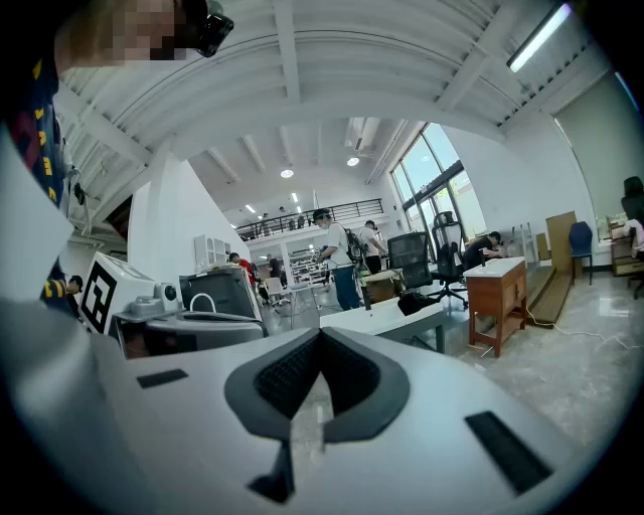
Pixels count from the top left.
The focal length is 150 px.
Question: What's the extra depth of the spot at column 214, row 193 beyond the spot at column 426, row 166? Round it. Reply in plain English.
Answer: Roughly 5 ft.

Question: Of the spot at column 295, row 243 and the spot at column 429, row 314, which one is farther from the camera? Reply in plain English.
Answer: My answer is the spot at column 295, row 243.

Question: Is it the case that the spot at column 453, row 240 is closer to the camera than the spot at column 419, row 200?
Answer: Yes.

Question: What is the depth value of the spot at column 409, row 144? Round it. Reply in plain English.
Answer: 14 ft from the camera.

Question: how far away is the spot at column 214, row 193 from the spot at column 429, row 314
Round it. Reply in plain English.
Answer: They're about 26 ft apart.

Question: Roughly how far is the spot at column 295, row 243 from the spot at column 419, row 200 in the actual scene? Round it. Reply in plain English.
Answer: Around 17 ft.

